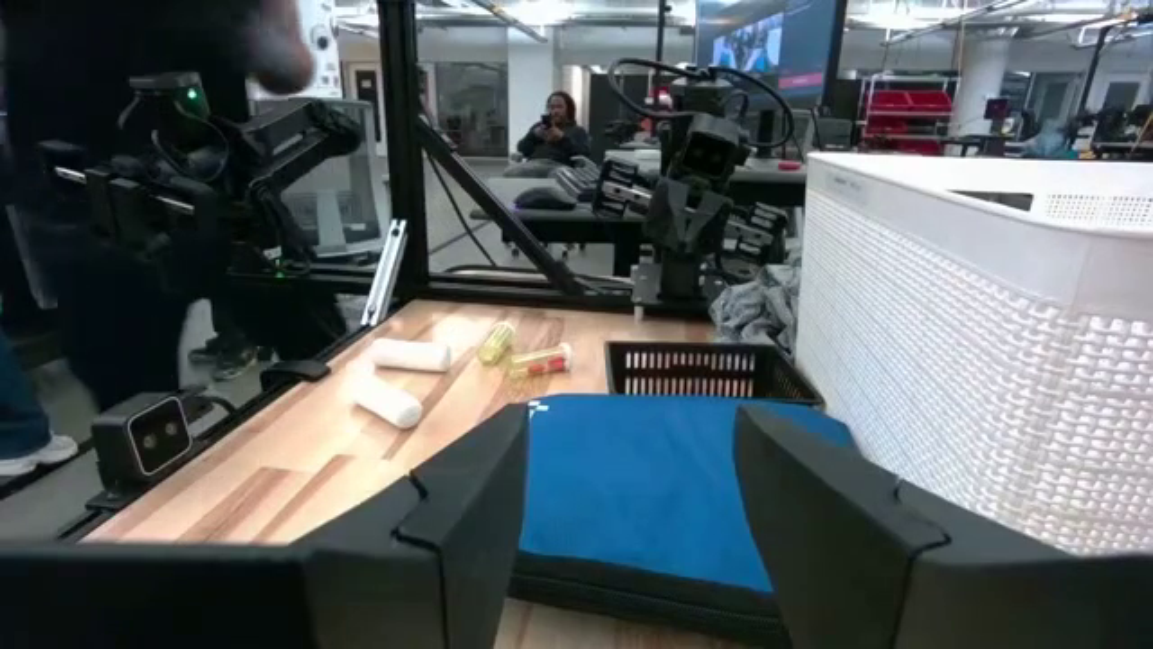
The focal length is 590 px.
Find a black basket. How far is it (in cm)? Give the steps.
Position in the image: (654, 368)
Endpoints: (608, 364), (802, 376)
Size in pixels = √((802 - 608)² + (376 - 364)²) = 194 px
Actual size ≈ 16.5 cm
Depth = focal length × actual size / size in pixels = 590 × 16.5 / 194 = 50.2 cm
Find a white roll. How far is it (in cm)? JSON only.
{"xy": [402, 354], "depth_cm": 59.8}
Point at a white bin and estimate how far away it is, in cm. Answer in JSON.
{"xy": [975, 343], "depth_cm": 21.9}
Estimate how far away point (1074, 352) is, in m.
0.178
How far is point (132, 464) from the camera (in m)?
0.384
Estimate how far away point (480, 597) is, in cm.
7.5
